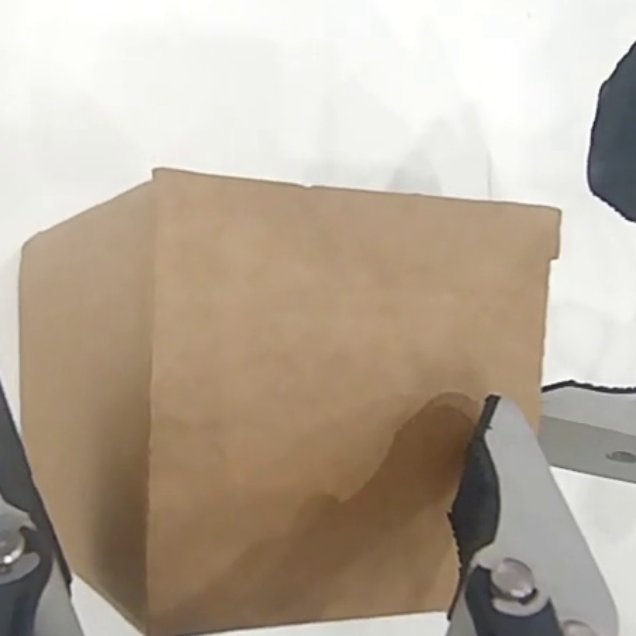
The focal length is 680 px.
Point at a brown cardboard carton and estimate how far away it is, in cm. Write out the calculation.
Location: (254, 375)
Edges: (253, 626), (296, 184)
Apparent size = sqrt((296 - 253)**2 + (626 - 184)**2) = 444 px
Real size ~ 7.7 cm
Depth = focal length * real size / apparent size = 680 * 7.7 / 444 = 11.8 cm
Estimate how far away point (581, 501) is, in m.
0.33
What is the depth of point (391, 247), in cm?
11.8
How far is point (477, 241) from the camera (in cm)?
12.4
